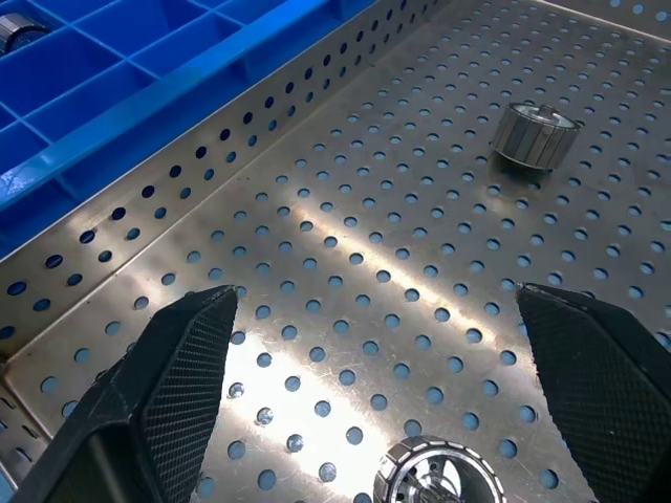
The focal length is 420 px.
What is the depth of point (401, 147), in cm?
24.8
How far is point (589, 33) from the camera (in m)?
0.31
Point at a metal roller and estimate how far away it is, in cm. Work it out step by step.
Position in the image: (535, 136)
Edges: (501, 118), (567, 151)
Size in the image = √((567 - 501)² + (151 - 118)²) = 74 px
True size ≈ 3.8 cm
Distance from the camera = focal length × true size / size in the image = 420 × 3.8 / 74 = 21.6 cm
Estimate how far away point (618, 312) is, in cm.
7.5
